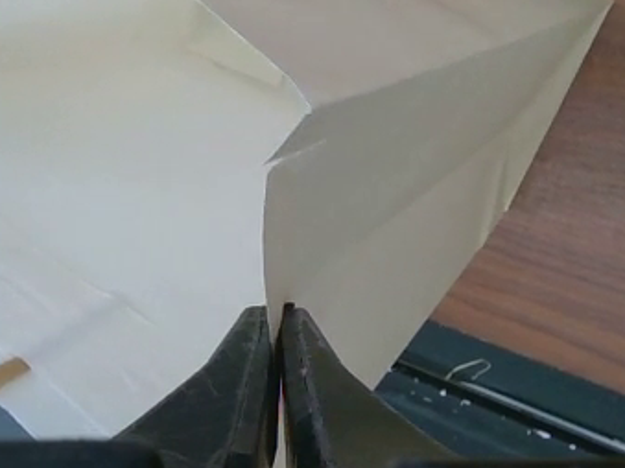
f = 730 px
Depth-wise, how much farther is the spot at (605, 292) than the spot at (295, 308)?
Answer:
22.7 cm.
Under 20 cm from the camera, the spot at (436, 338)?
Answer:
Nope.
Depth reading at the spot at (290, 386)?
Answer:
9.9 cm.
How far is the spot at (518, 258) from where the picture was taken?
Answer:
38.0 cm.
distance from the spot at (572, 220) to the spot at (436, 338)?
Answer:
10.2 cm.
